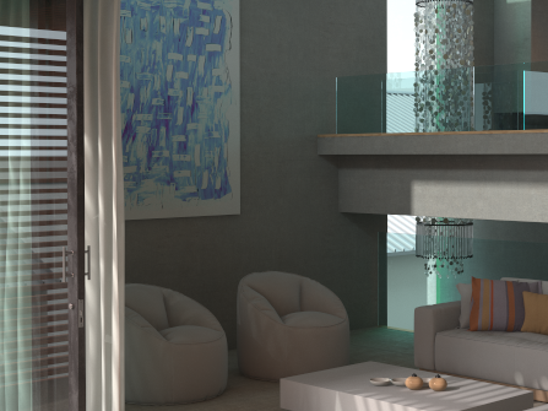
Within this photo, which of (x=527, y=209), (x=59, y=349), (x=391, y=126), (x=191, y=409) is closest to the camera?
(x=59, y=349)

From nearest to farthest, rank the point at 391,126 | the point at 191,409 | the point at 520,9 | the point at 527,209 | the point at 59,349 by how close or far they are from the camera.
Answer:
1. the point at 59,349
2. the point at 191,409
3. the point at 527,209
4. the point at 391,126
5. the point at 520,9

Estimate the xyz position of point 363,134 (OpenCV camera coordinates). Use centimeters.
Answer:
(84, -67, 1011)

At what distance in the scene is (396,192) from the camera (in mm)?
10222

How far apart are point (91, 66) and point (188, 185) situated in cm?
317

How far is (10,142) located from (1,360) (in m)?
1.32

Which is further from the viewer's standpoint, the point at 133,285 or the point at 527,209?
the point at 527,209

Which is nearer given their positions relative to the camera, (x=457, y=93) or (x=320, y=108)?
(x=457, y=93)

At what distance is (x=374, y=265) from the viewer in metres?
11.2

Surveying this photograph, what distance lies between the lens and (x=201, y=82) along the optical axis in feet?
31.4

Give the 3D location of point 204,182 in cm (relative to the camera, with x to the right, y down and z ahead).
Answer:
(-62, -21, 963)

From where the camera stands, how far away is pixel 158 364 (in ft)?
25.3

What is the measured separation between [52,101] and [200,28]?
11.8 feet

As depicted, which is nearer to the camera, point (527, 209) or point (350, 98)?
point (527, 209)

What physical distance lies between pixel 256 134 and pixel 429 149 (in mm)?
1633

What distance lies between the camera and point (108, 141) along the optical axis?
20.8 ft

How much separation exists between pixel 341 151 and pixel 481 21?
9.88 ft

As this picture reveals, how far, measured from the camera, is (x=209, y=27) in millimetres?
9604

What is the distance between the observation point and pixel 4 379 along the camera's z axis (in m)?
6.63

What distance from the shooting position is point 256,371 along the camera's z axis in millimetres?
8565

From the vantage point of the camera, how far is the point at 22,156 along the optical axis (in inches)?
251

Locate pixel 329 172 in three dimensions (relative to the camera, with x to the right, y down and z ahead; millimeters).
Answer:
(548, -329, 10700)

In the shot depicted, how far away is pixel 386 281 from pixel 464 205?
171 cm
